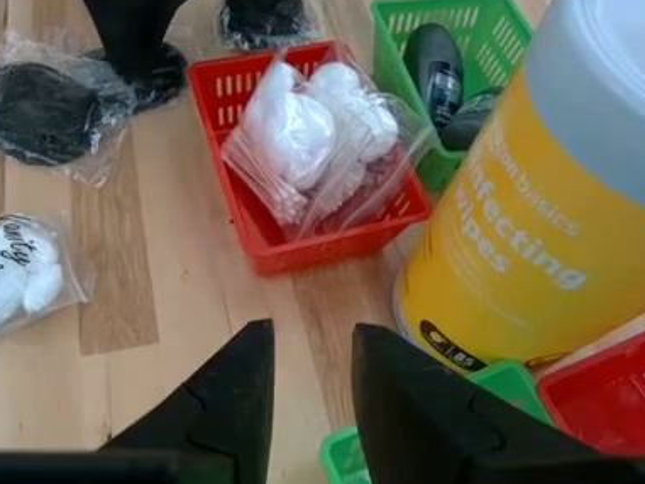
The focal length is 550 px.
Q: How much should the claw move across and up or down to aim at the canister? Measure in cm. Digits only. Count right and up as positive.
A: 9.7, 1.7
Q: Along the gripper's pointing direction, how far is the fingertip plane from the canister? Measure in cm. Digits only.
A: 6.8
